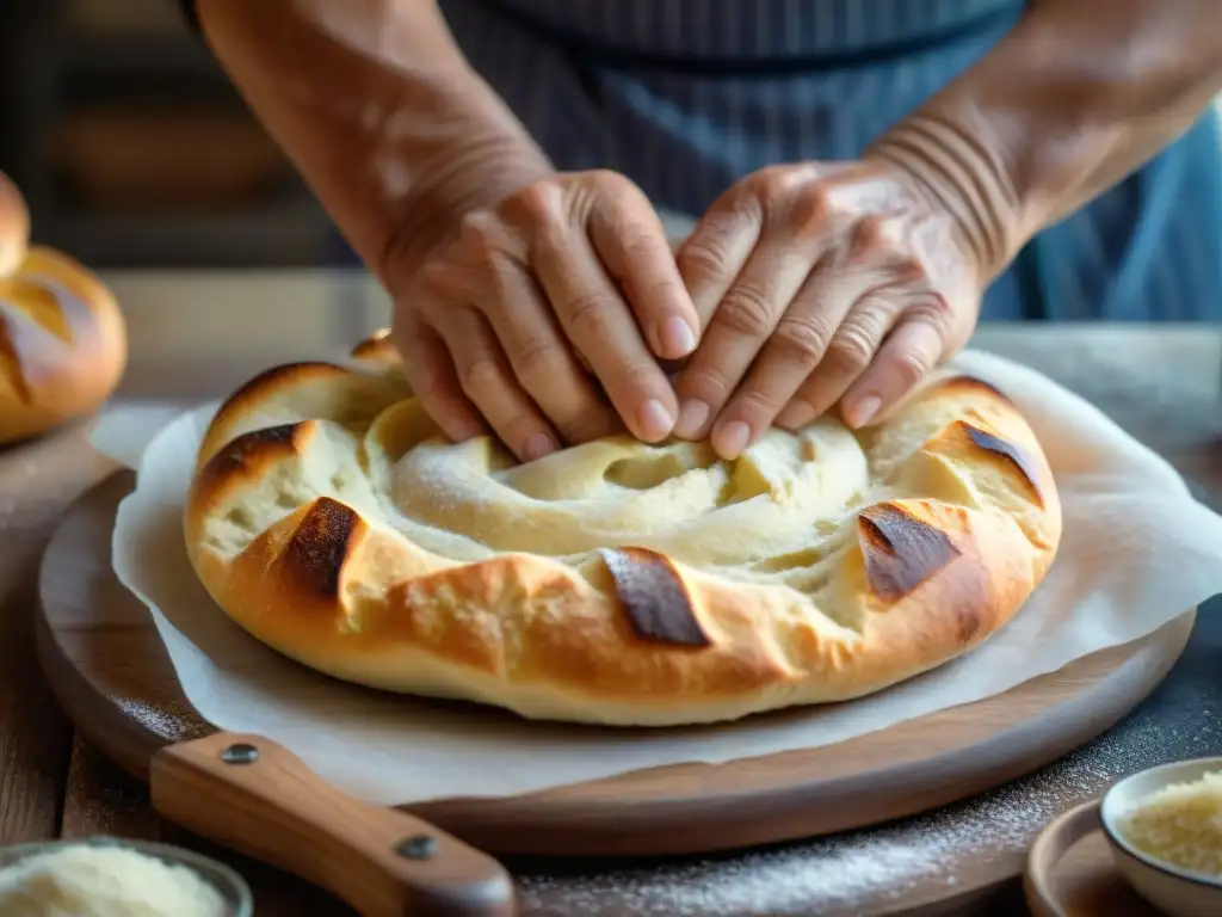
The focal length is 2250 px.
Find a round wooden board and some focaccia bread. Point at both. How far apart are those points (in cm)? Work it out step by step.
Round wooden board: pixel (628, 806), depth: about 66.2 cm
Focaccia bread: pixel (617, 553), depth: about 71.8 cm
Gap across the image: about 7.2 cm
Depth gap = 71.8 - 66.2 = 5.6 cm
Distance = sqrt(gap across the image^2 + depth gap^2) = sqrt(7.2^2 + 5.6^2) = 9.1 cm
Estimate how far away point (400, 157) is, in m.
0.945
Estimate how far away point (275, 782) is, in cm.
64.2
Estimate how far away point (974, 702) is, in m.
0.720
